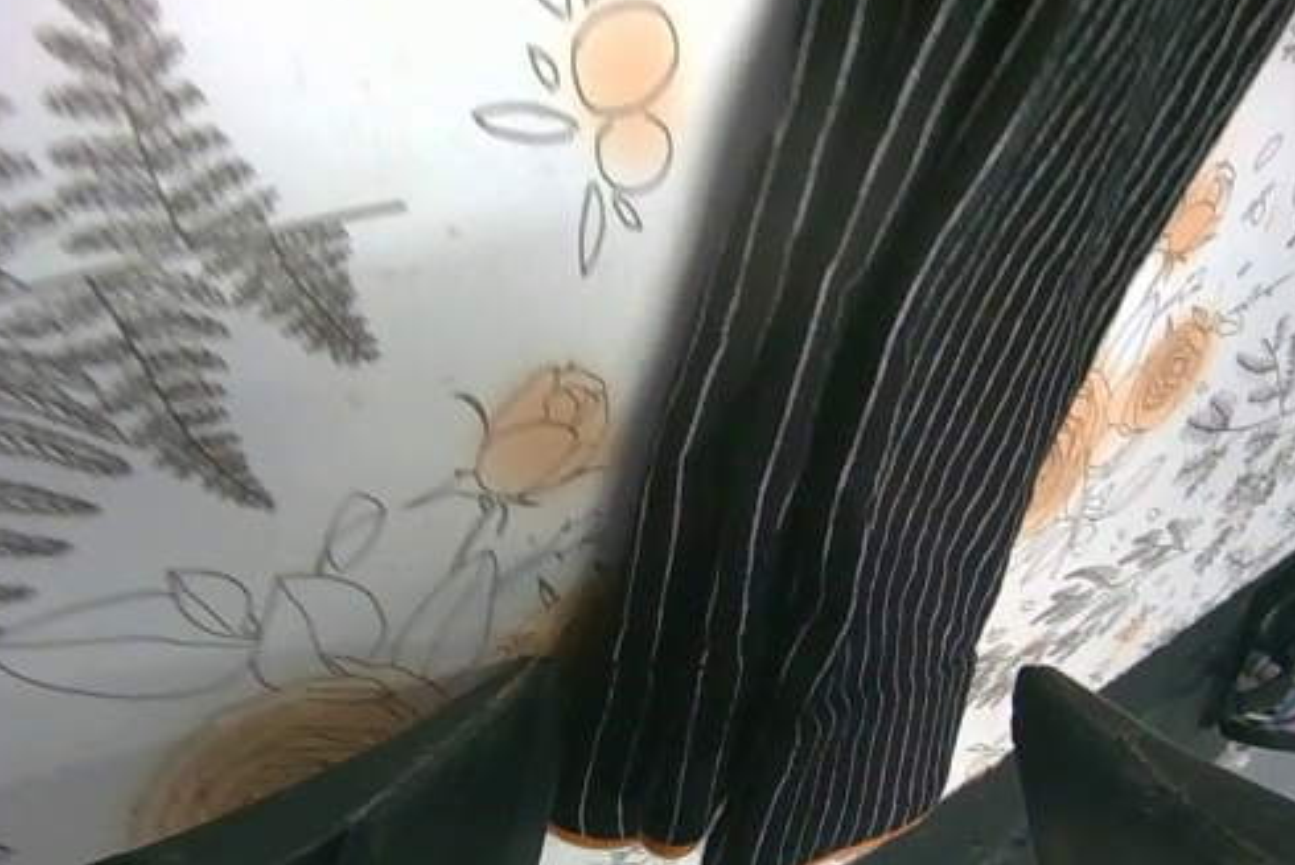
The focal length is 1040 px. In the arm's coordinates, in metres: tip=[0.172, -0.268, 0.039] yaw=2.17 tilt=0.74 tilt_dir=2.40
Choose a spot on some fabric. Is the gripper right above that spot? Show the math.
Fabric: pixel (1016, 85)
Going straight down, the gripper lands at: (747, 653)
Offset right in the picture ≈ 0.046 m
Offset up in the picture ≈ 0.071 m
Picture right, in the arm's axes = (cos(yaw), sin(yaw)) = (cos(2.17), sin(2.17)) = (-0.564, 0.826)
Picture up, in the arm's axes = (-sin(yaw), cos(yaw)) = (-0.826, -0.564)
Move = offset right · picture right + offset up · picture up = 0.046 · (-0.564, 0.826) + 0.071 · (-0.826, -0.564) = (-0.085, -0.002) m
Goal = tip + move = (0.172, -0.268) + (-0.085, -0.002) = (0.087, -0.270) m
Distance to move = √((-0.085)² + (-0.002)²) = 0.085 m
Lined up (within 0.02 m)? 0.085 ≥ 0.02, so no
